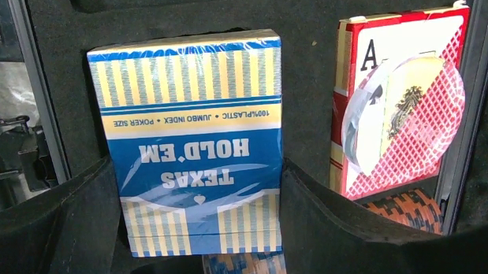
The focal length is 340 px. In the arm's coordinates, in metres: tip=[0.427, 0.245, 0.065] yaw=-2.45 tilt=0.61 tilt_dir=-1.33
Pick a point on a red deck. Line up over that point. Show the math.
Red deck: pixel (396, 108)
Spot straight below the gripper: (199, 164)
Gap right in the picture ≈ 0.091 m
Gap up in the picture ≈ 0.021 m
Picture right, in the arm's axes = (cos(yaw), sin(yaw)) = (cos(-2.45), sin(-2.45)) = (-0.770, -0.638)
Picture up, in the arm's axes = (-sin(yaw), cos(yaw)) = (0.638, -0.770)
Move = gap right * picture right + gap up * picture up = 0.091 * (-0.770, -0.638) + 0.021 * (0.638, -0.770) = (-0.057, -0.074) m
Target = tip + move = (0.427, 0.245) + (-0.057, -0.074) = (0.370, 0.171) m
Distance to move = sqrt((-0.057)^2 + (-0.074)^2) = 0.093 m
Already lined up (within 0.02 m)? 0.093 >= 0.02, so no
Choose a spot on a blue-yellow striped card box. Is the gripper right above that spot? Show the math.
Blue-yellow striped card box: pixel (188, 92)
Spot straight below the gripper: (199, 164)
Gap right in the picture ≈ -0.008 m
Gap up in the picture ≈ 0.037 m
Picture right, in the arm's axes = (cos(yaw), sin(yaw)) = (cos(-2.45), sin(-2.45)) = (-0.770, -0.638)
Picture up, in the arm's axes = (-sin(yaw), cos(yaw)) = (0.638, -0.770)
Move = gap right * picture right + gap up * picture up = -0.008 * (-0.770, -0.638) + 0.037 * (0.638, -0.770) = (0.030, -0.023) m
Target = tip + move = (0.427, 0.245) + (0.030, -0.023) = (0.457, 0.222) m
Distance to move = sqrt(0.030^2 + (-0.023)^2) = 0.038 m
Lined up (within 0.02 m)? 0.038 >= 0.02, so no
